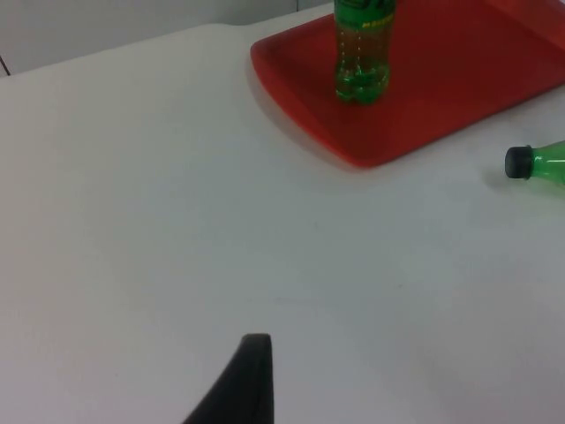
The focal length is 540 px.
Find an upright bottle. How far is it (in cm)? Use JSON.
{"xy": [362, 52], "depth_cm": 56.1}
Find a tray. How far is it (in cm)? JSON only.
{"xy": [458, 96], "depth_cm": 61.1}
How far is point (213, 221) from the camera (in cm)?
51.8
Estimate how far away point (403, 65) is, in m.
0.653
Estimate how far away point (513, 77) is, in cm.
62.8
